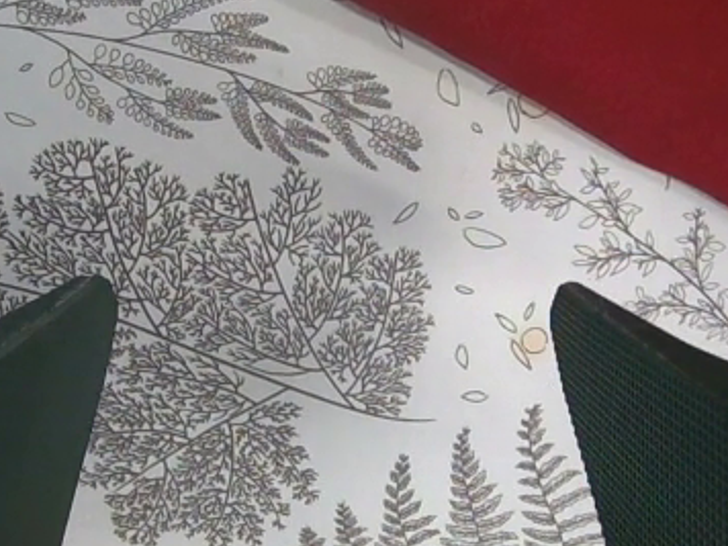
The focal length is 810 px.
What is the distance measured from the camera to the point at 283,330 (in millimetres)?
201

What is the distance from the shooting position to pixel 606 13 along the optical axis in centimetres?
18.1

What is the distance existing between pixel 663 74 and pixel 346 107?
0.076 meters

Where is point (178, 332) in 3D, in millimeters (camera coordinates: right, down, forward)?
(-45, 14, 197)

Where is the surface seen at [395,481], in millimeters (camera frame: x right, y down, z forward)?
(8, 55, 220)

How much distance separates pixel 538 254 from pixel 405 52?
0.061 meters

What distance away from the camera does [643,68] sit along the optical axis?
0.616 ft

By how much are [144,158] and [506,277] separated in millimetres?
94

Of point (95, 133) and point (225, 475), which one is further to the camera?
point (225, 475)

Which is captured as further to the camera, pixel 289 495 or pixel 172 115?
pixel 289 495

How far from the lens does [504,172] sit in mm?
196

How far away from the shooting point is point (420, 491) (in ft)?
0.730

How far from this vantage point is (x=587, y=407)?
0.433 feet

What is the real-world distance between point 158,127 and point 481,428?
0.114m

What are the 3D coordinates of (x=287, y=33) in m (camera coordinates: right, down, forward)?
(-0.017, -0.054, 0.177)

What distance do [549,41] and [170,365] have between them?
119 millimetres

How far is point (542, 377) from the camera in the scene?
0.710ft

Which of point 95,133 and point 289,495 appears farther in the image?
point 289,495

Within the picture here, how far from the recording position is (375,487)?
22.0 centimetres

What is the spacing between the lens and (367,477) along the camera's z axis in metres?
0.219
